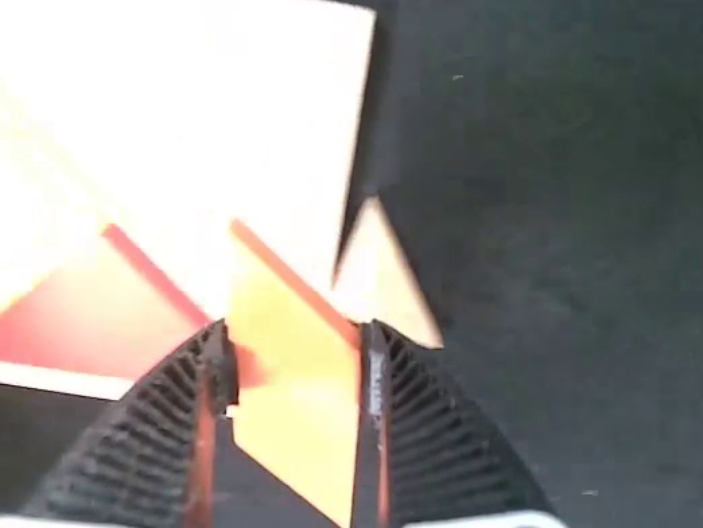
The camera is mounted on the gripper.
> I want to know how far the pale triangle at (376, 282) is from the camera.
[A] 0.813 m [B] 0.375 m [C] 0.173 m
[C]
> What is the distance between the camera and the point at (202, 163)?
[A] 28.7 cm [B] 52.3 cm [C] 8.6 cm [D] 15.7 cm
[D]
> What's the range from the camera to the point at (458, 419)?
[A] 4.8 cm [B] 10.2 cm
[B]
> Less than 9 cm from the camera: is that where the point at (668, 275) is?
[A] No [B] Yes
[A]
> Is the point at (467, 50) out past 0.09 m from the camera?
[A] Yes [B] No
[A]
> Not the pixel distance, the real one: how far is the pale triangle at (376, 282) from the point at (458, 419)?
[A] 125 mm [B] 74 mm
[B]
